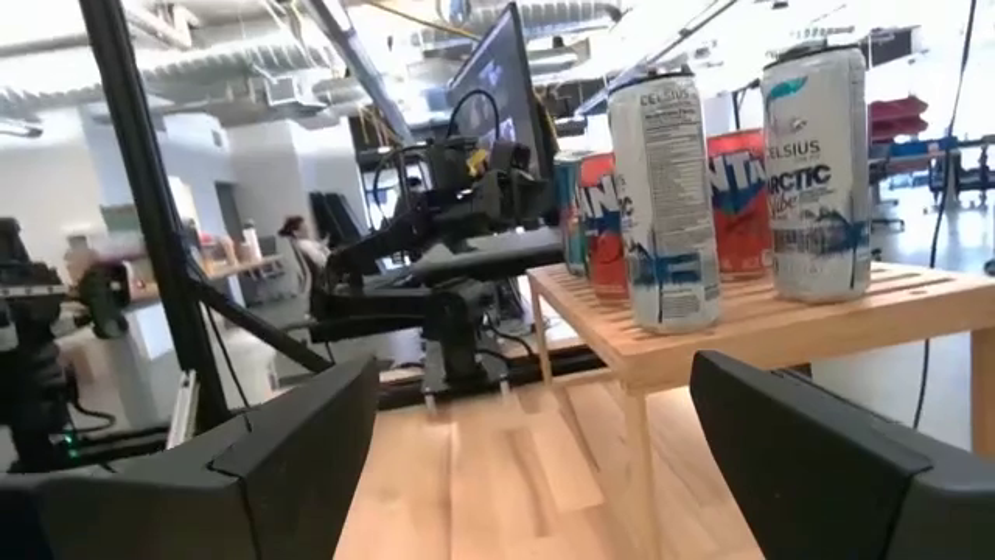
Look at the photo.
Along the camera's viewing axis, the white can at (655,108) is 29.4 cm out.
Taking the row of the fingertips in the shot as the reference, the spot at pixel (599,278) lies above it.
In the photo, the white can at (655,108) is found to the right of the gripper.
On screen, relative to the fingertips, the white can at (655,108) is higher.
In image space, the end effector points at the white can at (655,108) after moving up.
